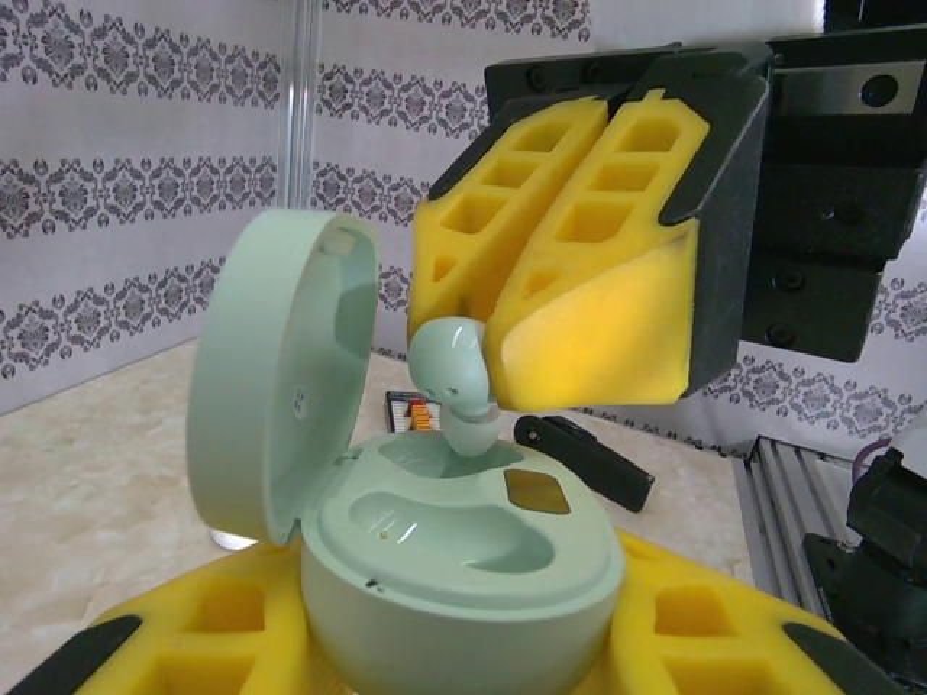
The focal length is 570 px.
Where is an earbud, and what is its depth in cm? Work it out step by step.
Location: (449, 369)
Endpoints: (441, 319), (466, 454)
Size in pixels = √((466 - 441)² + (454 - 319)²) = 137 px
True size ≈ 2.2 cm
Depth = focal length × true size / size in pixels = 570 × 2.2 / 137 = 9.2 cm
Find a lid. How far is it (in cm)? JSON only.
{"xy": [281, 290], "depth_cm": 5.5}
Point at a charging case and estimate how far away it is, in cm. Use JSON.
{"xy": [461, 575], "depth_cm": 5.7}
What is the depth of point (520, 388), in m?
0.09
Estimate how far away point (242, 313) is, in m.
0.06
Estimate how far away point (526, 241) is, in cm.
10.7
